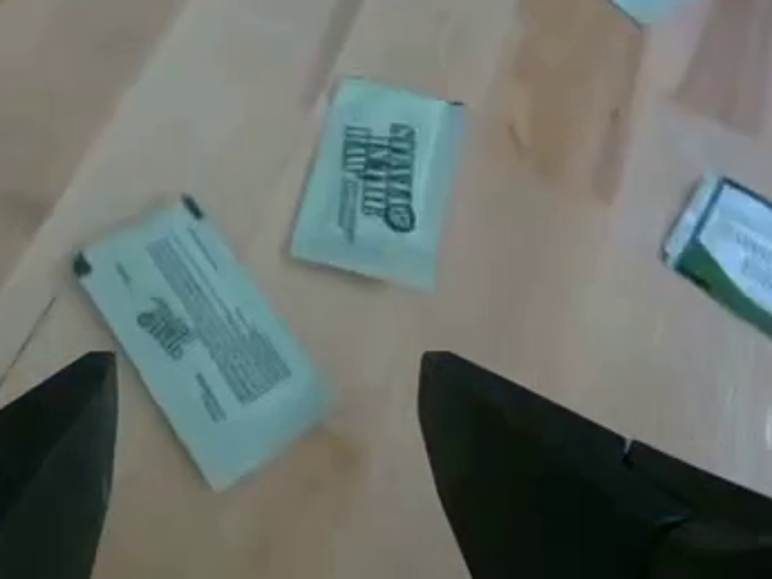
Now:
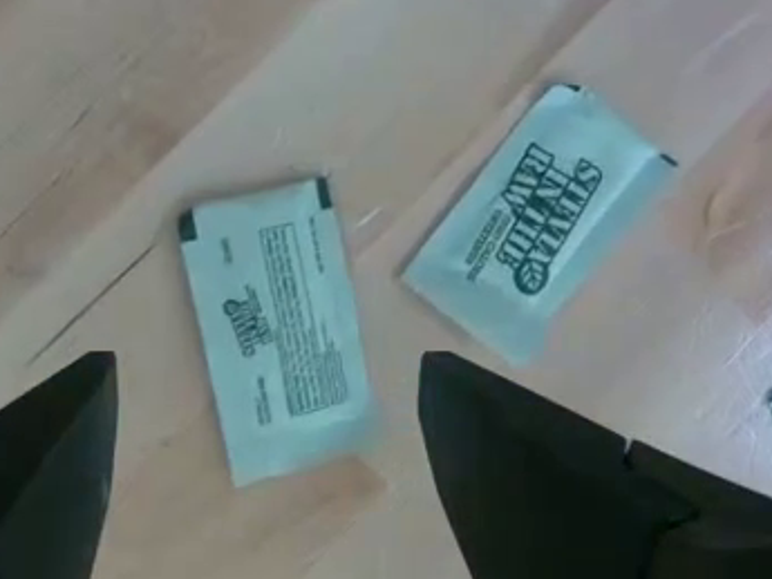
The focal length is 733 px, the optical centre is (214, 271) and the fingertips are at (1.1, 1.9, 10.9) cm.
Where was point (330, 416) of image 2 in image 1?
[279, 395]
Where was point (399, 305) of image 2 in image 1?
[300, 275]
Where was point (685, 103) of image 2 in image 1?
[450, 65]
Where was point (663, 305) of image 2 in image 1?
[523, 209]
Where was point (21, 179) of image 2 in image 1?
out of view
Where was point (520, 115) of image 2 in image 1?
[327, 110]
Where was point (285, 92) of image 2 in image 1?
[131, 146]
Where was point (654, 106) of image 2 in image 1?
[428, 74]
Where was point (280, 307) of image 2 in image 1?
[191, 307]
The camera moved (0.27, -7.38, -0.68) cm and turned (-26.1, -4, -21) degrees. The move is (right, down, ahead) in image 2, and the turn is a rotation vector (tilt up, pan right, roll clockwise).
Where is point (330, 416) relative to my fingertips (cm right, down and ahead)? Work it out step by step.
Same point in image 1: (279, 395)
Lens distortion: small
Without the rotation = (279, 395) rotated by (26.1, 4, 21) degrees = (345, 87)
Shift in y = 87 − 416 = -329 px
Pixels from centre = 87 − 271 = -184 px
Depth = (focal length × move down − pixels from centre × move ahead) ÷ shift = (733 × (-7.38) − (-184) × (-0.68)) ÷ (-329) = (-5409.54 − 125.12) ÷ (-329) = -5534.66 ÷ (-329) = 16.8 cm
Right of the camera = (x − centre x) × depth ÷ focal length = (330 − 214) × 16.8 ÷ 733 = 2.7 cm
Down from the camera = (y − centre y) × depth ÷ focal length = (416 − 271) × 16.8 ÷ 733 = 3.3 cm
From the fingertips = (right, down, depth) − fingertips = (2.7, 3.3, 16.8) − (1.1, 1.9, 10.9) = (1.6, 1.4, 5.9) cm
Between the fingers? no
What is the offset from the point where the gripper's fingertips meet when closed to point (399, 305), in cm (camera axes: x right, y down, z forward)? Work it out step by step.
Same point in image 1: (300, 275)
Lens distortion: small
Without the rotation = (300, 275) rotated by (26.1, 4, 21) degrees = (421, -30)
Shift in y = -30 − 305 = -335 px
Pixels from centre = -30 − 271 = -301 px
Depth = (focal length × move down − pixels from centre × move ahead) ÷ shift = (733 × (-7.38) − (-301) × (-0.68)) ÷ (-335) = (-5409.54 − 204.68) ÷ (-335) = -5614.22 ÷ (-335) = 16.8 cm
Right of the camera = (x − centre x) × depth ÷ focal length = (399 − 214) × 16.8 ÷ 733 = 4.2 cm
Down from the camera = (y − centre y) × depth ÷ focal length = (305 − 271) × 16.8 ÷ 733 = 0.8 cm
From the fingertips = (right, down, depth) − fingertips = (4.2, 0.8, 16.8) − (1.1, 1.9, 10.9) = (3.1, -1.1, 5.9) cm
Between the fingers? no
